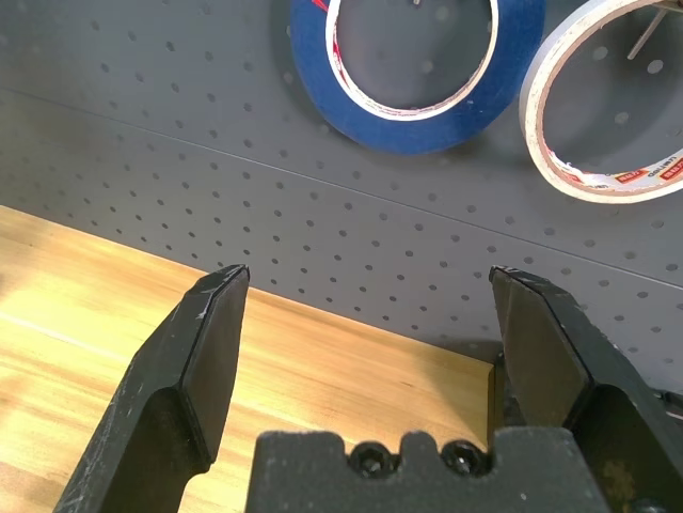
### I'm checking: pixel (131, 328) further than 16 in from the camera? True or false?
False.

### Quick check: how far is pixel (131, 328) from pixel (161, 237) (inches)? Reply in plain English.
Best guess: 3.1 in.

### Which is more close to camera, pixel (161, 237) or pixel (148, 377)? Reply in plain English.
Pixel (148, 377), I think.

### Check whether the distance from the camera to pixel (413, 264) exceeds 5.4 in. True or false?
True.

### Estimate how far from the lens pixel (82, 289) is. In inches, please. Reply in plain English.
About 13.0 in.

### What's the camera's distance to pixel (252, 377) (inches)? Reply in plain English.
Approximately 11.6 in.

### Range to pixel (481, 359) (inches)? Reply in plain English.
12.9 in, roughly.

